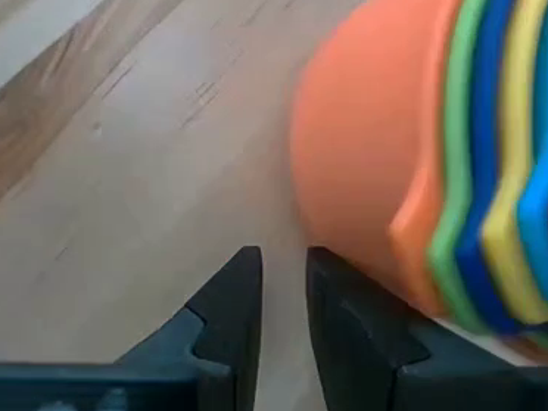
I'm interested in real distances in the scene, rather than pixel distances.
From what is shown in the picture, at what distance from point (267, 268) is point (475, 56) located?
0.226 ft

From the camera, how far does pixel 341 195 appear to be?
0.304ft

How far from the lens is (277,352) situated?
0.121 meters

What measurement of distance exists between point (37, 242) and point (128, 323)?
0.085 ft

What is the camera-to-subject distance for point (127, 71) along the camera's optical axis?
9.9 cm

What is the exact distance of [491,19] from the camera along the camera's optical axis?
68mm

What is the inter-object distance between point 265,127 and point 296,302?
4.5cm

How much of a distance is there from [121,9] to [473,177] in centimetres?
7.7

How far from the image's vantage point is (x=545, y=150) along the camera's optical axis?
6.2 centimetres

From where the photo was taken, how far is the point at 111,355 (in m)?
0.101

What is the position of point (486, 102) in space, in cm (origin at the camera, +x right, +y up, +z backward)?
(2.9, 1.4, -6.7)

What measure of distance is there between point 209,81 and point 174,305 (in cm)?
5.2

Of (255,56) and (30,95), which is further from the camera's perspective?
(255,56)

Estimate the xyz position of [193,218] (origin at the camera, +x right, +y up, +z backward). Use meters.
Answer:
(-0.018, -0.003, -0.108)

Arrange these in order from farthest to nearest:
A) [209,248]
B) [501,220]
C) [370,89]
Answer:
[209,248] → [370,89] → [501,220]

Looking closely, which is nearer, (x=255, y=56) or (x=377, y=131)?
(x=377, y=131)

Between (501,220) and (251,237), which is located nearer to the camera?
(501,220)

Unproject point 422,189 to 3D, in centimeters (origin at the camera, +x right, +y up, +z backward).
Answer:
(2.1, 0.2, -6.9)

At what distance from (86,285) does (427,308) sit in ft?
0.218

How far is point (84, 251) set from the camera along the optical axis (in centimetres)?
9.7

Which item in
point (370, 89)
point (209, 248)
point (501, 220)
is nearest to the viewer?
point (501, 220)

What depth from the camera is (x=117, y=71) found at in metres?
0.098

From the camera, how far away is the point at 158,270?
105 mm
